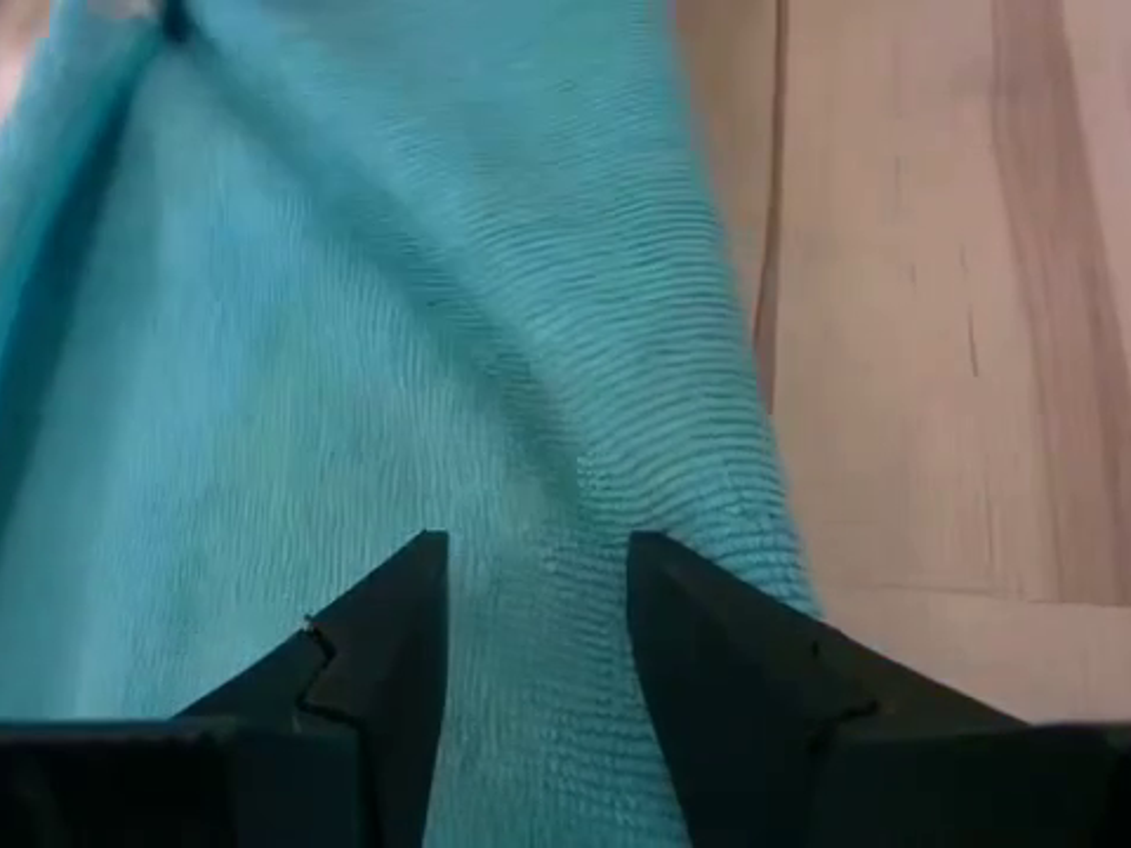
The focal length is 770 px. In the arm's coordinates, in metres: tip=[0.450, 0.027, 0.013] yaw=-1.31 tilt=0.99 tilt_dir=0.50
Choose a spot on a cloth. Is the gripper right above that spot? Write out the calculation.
Cloth: at (533, 587)
Going straight down, the gripper lands at: (547, 572)
Offset right in the image ≈ -0.003 m
Offset up in the image ≈ -0.002 m
Image right, in the arm's axes = (cos(yaw), sin(yaw)) = (cos(-1.31), sin(-1.31)) = (0.258, -0.966)
Image up, in the arm's axes = (-sin(yaw), cos(yaw)) = (0.966, 0.258)
Move = offset right × image right + offset up × image up = -0.003 × (0.258, -0.966) + (-0.002) × (0.966, 0.258) = (-0.003, 0.002) m
Goal = tip + move = (0.450, 0.027) + (-0.003, 0.002) = (0.447, 0.029) m
Length of the move = √((-0.003)² + 0.002²) = 0.004 m
Lined up (within 0.02 m)? 0.004 < 0.02, so yes
